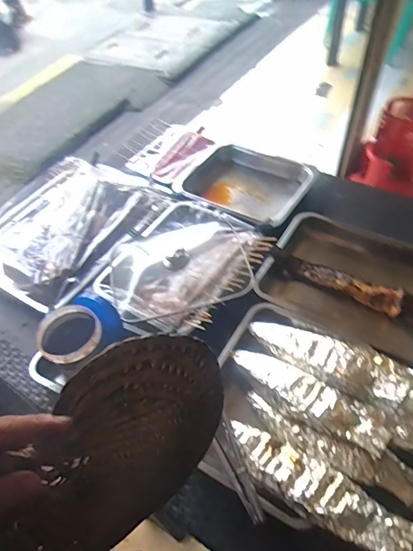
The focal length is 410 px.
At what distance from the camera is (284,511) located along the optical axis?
62.6cm

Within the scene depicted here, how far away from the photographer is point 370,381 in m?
0.67

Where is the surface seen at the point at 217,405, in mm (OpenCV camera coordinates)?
(13, 161, 500)

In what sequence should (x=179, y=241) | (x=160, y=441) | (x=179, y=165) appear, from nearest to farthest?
(x=160, y=441) < (x=179, y=241) < (x=179, y=165)

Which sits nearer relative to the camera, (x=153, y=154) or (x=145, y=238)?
(x=145, y=238)

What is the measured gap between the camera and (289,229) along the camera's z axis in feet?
3.29

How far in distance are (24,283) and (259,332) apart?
54.2 centimetres

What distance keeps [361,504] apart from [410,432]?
13.8 cm

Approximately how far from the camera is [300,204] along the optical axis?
1.13m

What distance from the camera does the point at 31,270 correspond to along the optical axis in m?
0.94

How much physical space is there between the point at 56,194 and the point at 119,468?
2.959ft

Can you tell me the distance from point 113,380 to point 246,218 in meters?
0.75

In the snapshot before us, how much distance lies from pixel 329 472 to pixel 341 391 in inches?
5.10

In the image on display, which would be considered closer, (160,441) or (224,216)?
(160,441)

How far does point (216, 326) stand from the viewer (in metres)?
0.81

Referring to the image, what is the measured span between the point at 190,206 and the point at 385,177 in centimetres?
92.0

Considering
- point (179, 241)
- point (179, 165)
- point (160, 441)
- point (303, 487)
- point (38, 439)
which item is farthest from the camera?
point (179, 165)

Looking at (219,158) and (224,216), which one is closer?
(224,216)

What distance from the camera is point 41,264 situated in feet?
3.10

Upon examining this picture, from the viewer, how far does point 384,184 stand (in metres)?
1.62

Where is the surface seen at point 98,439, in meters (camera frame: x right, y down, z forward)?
(-0.102, 0.155, 0.380)

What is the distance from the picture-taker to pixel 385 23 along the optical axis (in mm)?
1460

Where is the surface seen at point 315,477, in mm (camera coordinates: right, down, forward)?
(164, 304, 608)
